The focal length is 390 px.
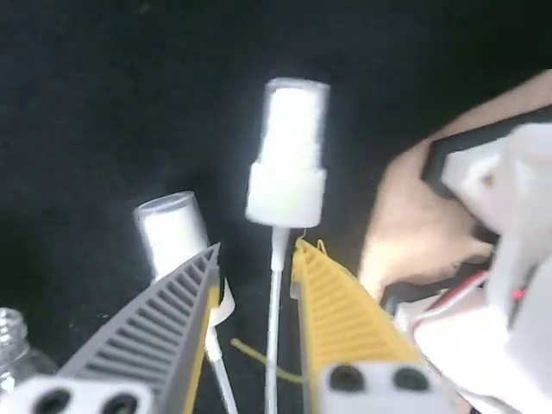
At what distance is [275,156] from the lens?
12.4 centimetres

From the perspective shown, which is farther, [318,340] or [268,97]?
[268,97]

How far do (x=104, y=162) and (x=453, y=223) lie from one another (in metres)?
0.12

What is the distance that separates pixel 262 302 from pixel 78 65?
0.345 ft

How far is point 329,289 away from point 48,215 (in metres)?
0.11

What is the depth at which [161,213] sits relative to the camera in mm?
130

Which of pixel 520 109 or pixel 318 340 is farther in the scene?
pixel 520 109

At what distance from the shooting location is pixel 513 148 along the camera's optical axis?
0.10m

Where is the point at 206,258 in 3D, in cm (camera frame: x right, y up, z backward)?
(-1.9, -1.8, -12.4)

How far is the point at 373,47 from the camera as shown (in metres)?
0.12

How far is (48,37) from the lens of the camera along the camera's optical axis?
132 millimetres

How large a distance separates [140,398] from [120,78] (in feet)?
0.34

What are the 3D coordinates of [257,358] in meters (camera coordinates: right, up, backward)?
(-0.003, -0.061, -0.152)

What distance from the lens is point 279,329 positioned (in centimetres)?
14.9

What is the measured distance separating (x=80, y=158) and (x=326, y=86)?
89 millimetres

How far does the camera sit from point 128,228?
0.14 meters

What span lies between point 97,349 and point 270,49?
99 mm

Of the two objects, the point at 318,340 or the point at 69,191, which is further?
the point at 69,191

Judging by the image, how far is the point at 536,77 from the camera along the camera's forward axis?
4.83 inches

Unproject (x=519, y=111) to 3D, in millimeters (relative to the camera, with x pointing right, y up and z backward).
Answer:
(81, 29, -126)

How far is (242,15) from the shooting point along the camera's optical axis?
12.5cm
